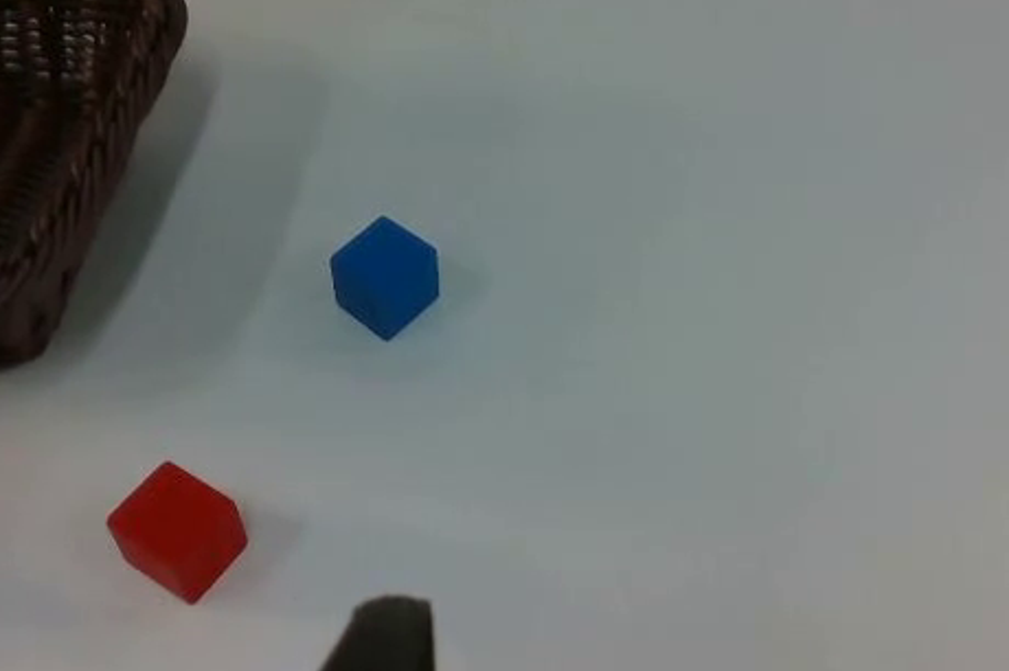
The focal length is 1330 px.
Q: Is the small blue cube at (x=384, y=279)'s width bigger than 6 cm? Return JSON.
A: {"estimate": false}
Q: Identify whichever of the red cube at (x=178, y=531) and the small blue cube at (x=384, y=279) lies farther from the camera. Return JSON.
A: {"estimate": "small blue cube"}
